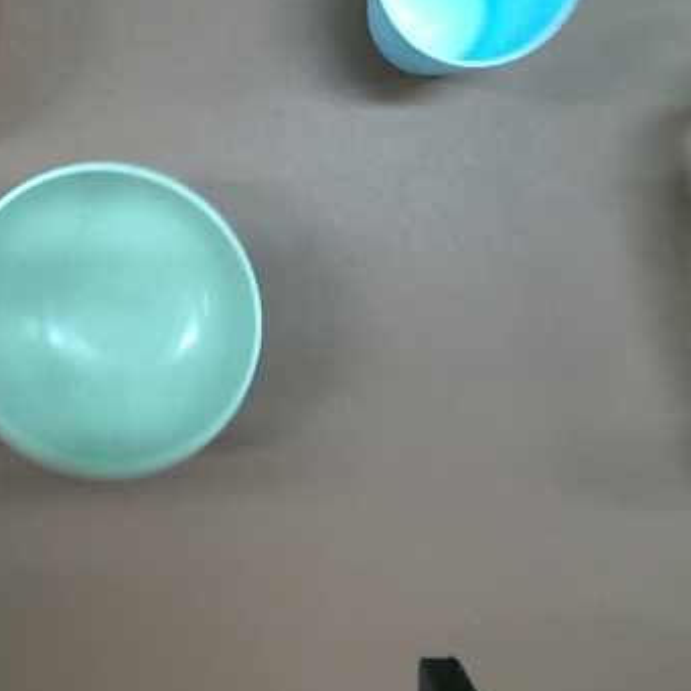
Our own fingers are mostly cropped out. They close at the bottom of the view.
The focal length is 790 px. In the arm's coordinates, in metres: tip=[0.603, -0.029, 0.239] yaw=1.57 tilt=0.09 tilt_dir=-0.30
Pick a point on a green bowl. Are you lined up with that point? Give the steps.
Green bowl: pixel (104, 290)
Spot straight below the gripper: (225, 430)
Error right in the image: about -0.060 m
Error up in the image: about 0.059 m
Image right, in the arm's axes = (cos(yaw), sin(yaw)) = (cos(1.57), sin(1.57)) = (0.001, 1.000)
Image up, in the arm's axes = (-sin(yaw), cos(yaw)) = (-1.000, 0.001)
Move = error right * image right + error up * image up = -0.060 * (0.001, 1.000) + 0.059 * (-1.000, 0.001) = (-0.059, -0.060) m
Target = tip + move = (0.603, -0.029) + (-0.059, -0.060) = (0.544, -0.089) m
Length of the move = sqrt((-0.059)^2 + (-0.060)^2) = 0.084 m
Lined up (within 0.02 m)? 0.084 >= 0.02, so no
